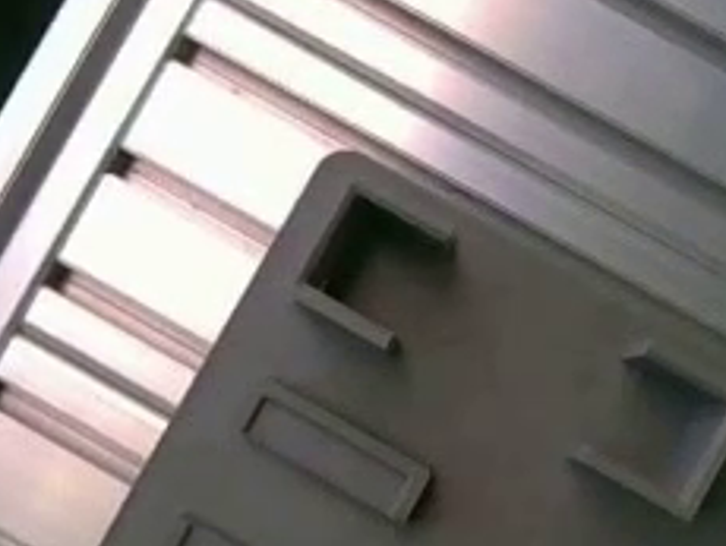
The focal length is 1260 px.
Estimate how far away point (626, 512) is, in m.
0.370
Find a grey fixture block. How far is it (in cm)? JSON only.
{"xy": [329, 449], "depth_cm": 36.3}
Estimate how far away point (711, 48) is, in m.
0.381
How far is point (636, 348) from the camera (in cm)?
34.7
